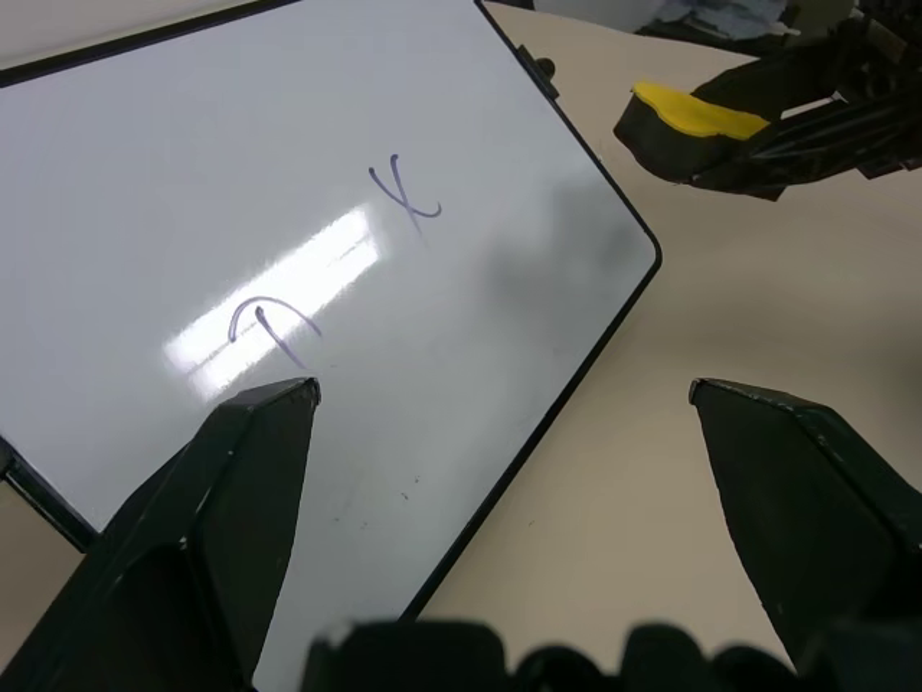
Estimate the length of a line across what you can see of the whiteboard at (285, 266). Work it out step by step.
Real size: about 19.3 cm
Opposite edges: (78, 66), (501, 475)
Apparent size = sqrt((501 - 78)^2 + (475 - 66)^2) = 588 px
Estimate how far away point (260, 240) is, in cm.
18.8
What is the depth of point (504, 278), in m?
0.244
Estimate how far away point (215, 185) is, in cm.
18.5
